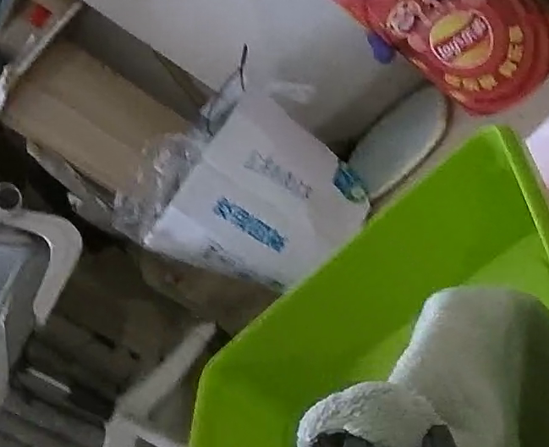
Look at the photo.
What's the range from the camera to point (106, 398)? Answer: Around 1333 mm.
How far does point (466, 247) lie from the point of view of this shot? Answer: I'd say 323 mm.
In this picture, how far from the camera is point (113, 282)? Answer: It's about 1814 mm away.
